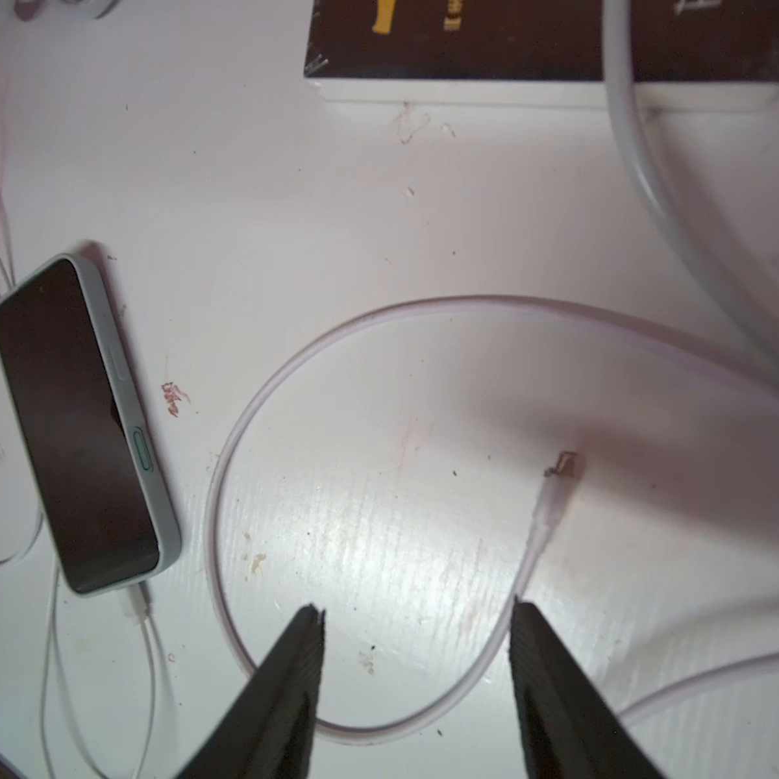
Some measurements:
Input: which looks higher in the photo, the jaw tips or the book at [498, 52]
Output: the book at [498, 52]
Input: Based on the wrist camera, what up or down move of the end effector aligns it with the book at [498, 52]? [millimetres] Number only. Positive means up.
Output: 112
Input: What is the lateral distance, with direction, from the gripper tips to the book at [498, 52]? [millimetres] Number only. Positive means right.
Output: 26
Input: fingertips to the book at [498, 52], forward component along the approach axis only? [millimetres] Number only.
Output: 101
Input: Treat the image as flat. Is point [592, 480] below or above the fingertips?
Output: above
